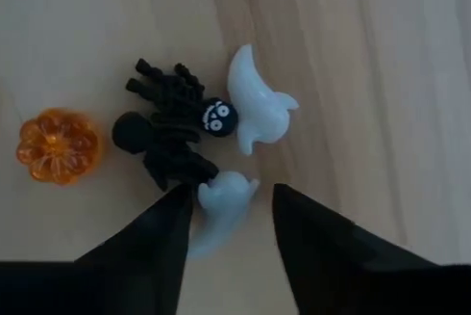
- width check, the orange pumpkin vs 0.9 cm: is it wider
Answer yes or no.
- yes
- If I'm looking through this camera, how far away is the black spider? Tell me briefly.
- Approximately 9.6 cm.
